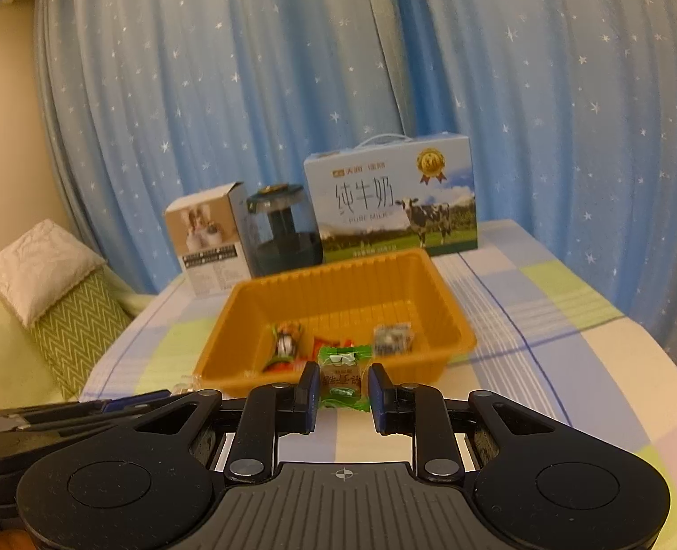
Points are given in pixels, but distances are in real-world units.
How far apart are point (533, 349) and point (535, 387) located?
0.056m

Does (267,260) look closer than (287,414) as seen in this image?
No

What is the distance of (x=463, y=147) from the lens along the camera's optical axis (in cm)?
49.0

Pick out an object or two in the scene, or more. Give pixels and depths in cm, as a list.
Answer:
- green cushion (72, 321): 89.7 cm
- orange tray (237, 327): 40.7 cm
- green-wrapped candy (342, 377): 13.5 cm

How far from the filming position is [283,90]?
2.390 feet

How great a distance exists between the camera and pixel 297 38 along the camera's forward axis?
676 millimetres

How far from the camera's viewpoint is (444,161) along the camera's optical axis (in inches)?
19.74

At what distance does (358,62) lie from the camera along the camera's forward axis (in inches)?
22.81

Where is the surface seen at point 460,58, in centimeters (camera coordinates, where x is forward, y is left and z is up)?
(54.6, -24.8, 45.2)

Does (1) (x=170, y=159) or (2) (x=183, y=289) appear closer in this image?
(2) (x=183, y=289)

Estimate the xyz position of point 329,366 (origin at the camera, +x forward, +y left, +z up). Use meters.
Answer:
(0.140, 0.004, -0.039)

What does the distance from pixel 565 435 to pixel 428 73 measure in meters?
0.788

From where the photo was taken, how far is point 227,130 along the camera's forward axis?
825 millimetres

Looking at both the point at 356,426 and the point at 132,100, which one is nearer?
the point at 356,426

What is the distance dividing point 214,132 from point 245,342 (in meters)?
0.695

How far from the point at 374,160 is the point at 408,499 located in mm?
513

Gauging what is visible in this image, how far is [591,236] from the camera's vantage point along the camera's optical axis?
25.19 inches

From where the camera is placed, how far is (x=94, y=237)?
121.2cm
